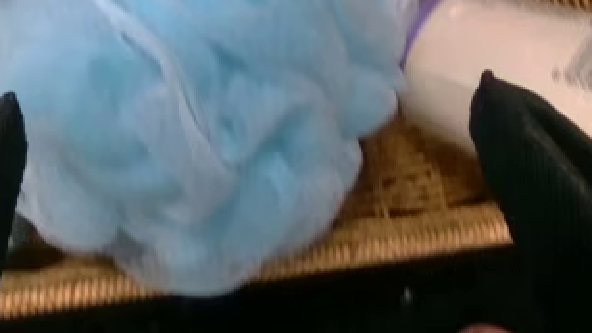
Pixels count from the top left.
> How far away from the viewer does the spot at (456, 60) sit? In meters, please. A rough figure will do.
about 0.24 meters
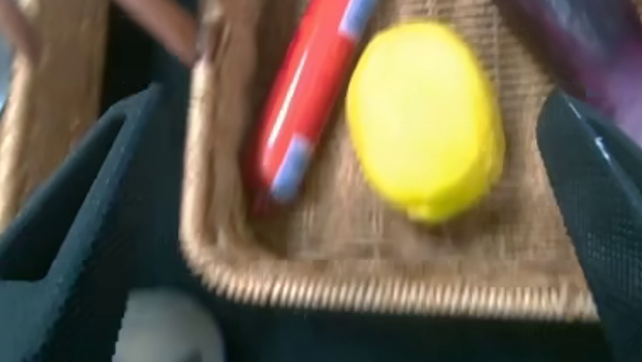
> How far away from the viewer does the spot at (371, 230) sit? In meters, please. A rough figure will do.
about 0.26 meters
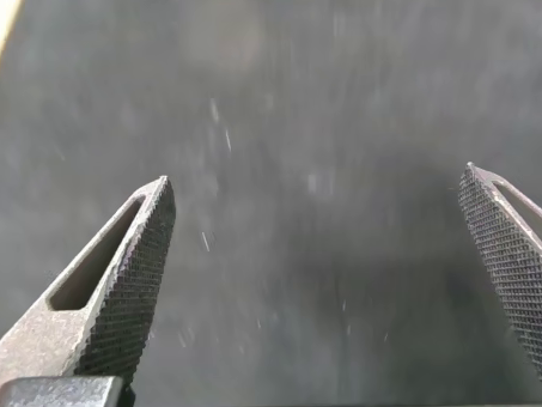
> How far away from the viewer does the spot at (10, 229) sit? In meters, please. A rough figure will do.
about 0.26 meters
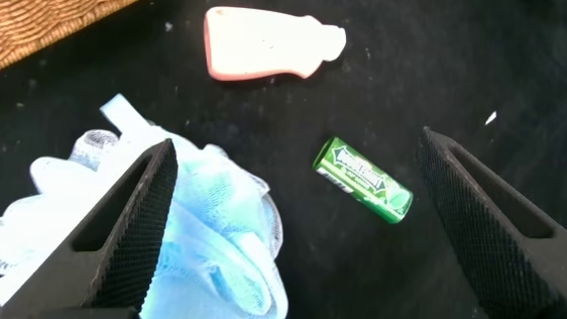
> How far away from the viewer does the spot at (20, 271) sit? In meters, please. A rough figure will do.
about 0.12 meters
